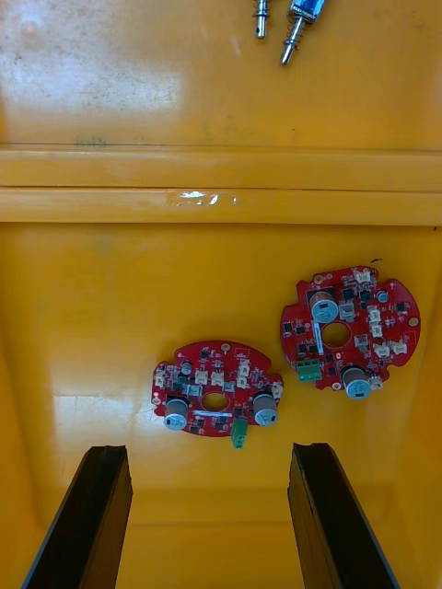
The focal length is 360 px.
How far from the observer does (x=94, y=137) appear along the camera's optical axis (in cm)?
21.1

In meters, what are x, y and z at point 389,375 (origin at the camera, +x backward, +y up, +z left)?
(-0.267, -0.067, -0.132)

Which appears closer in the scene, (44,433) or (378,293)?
(378,293)

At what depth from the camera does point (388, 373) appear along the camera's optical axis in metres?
0.252

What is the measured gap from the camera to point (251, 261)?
0.776ft

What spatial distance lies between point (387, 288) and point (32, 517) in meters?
0.332

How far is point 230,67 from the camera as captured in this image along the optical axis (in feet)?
0.656

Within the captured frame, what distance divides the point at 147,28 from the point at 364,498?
1.240ft

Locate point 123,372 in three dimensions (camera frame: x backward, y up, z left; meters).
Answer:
(-0.262, -0.063, 0.064)

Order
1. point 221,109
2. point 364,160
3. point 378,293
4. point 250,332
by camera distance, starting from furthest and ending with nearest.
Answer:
point 250,332, point 378,293, point 221,109, point 364,160

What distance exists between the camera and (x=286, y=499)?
0.304 m

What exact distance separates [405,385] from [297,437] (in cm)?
9.1

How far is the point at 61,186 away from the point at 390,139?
0.186 m

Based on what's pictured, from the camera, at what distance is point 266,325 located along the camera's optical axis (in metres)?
0.252

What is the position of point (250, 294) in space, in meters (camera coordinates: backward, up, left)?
(-0.244, -0.006, -0.026)

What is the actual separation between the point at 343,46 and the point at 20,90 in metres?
0.182

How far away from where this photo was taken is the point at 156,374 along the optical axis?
25.5 cm

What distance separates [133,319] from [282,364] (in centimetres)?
11.1

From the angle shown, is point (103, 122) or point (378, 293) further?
point (378, 293)

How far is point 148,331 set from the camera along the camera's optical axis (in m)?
0.252

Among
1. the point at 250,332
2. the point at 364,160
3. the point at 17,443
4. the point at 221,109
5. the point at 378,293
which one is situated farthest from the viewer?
the point at 17,443

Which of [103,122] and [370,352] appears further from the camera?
[370,352]

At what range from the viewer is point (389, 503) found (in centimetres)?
30.4
